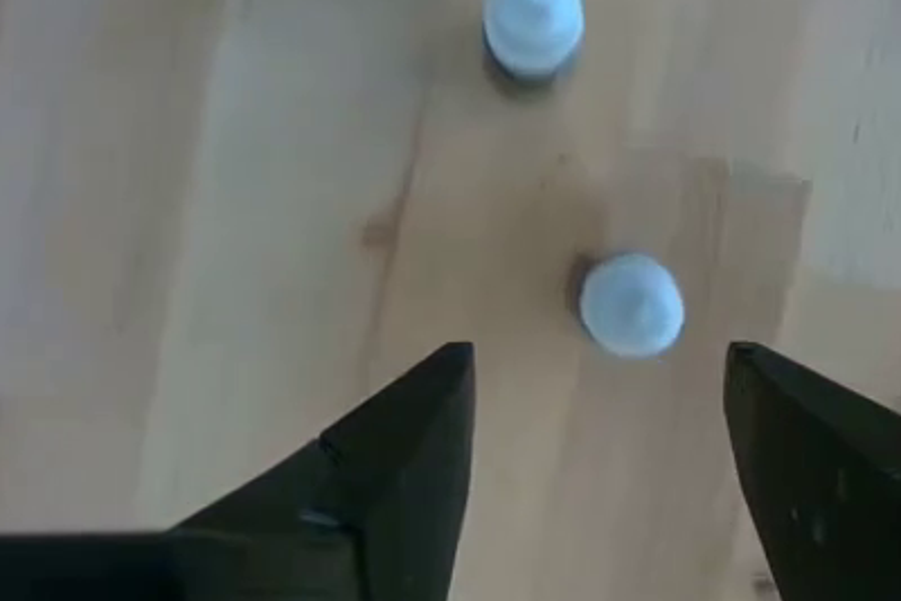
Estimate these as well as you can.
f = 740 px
The white-capped bottle at (532, 3): lateral and vertical shift needed to align the TCP in centimeters?
=> 1 to the left / 5 up
What's the distance to the white-capped bottle at (532, 3) from the camera position in centimeters? Digits only.
=> 12
